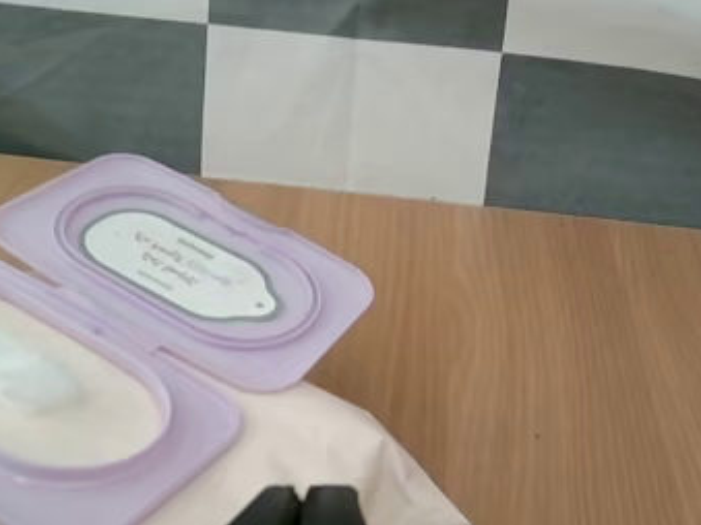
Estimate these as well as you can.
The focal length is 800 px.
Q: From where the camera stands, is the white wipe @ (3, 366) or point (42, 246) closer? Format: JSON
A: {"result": "white wipe @ (3, 366)"}
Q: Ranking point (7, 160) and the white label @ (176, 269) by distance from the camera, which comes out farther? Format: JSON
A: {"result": "point (7, 160)"}
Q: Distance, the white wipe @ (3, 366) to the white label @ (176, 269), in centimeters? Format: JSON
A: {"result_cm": 6.7}
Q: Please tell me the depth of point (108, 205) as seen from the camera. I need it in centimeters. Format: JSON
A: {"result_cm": 26.7}
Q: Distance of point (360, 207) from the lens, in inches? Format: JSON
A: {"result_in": 16.8}
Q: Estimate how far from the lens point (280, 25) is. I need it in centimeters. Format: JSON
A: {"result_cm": 42.4}
